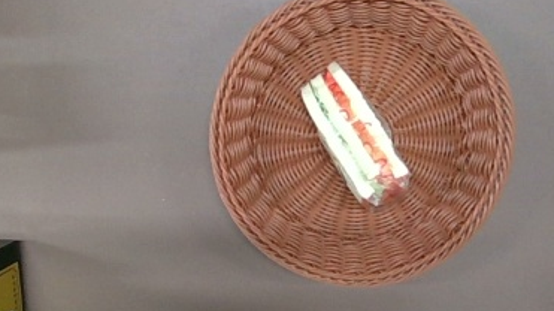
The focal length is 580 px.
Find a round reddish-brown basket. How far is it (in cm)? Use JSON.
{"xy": [263, 193], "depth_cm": 62.0}
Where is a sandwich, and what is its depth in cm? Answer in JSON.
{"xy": [354, 133], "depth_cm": 52.1}
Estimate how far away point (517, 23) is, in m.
0.58
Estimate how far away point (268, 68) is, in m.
0.58
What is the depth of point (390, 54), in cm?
58.3
